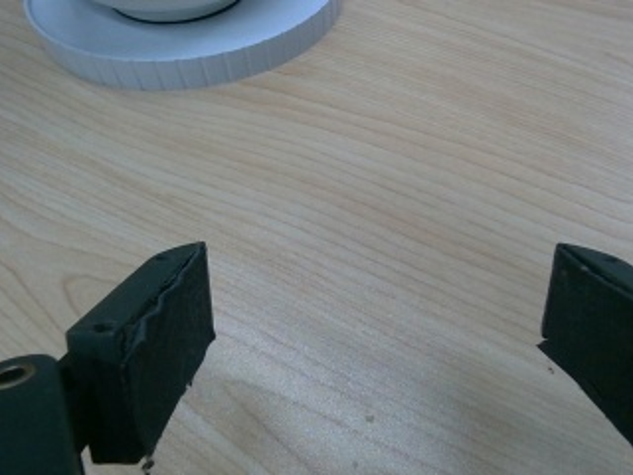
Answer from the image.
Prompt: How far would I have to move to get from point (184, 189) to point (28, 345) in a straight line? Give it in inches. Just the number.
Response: 2.8

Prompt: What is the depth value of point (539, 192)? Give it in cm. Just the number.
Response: 15.9

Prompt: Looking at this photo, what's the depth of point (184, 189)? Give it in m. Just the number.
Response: 0.167

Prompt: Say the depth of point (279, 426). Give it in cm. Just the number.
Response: 11.7

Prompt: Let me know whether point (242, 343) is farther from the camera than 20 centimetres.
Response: no

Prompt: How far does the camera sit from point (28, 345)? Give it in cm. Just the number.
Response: 13.4

